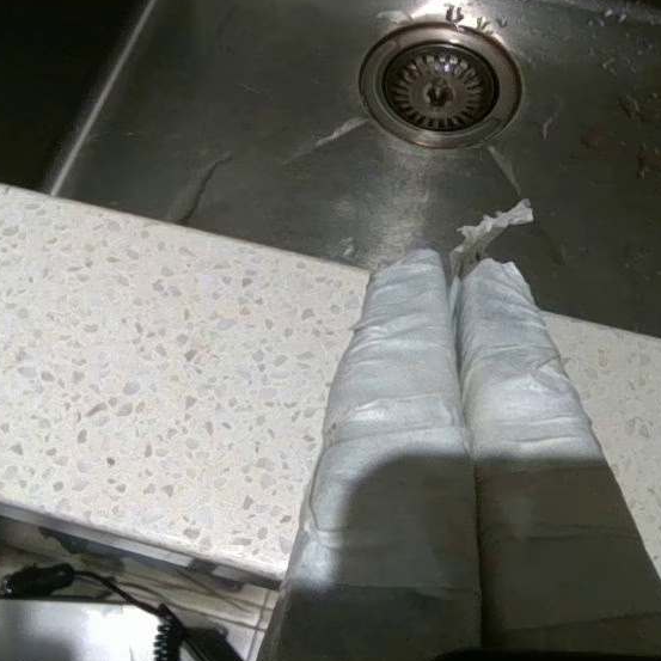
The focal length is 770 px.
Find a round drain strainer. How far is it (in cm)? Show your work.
Position in the image: (440, 73)
Opposite edges: (361, 71), (517, 102)
Size in the image = √((517 - 361)² + (102 - 71)²) = 159 px
Actual size ≈ 11.8 cm
Depth = focal length × actual size / size in the image = 770 × 11.8 / 159 = 57.1 cm
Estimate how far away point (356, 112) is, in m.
0.559
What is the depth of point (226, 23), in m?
0.598
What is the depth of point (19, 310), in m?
0.240
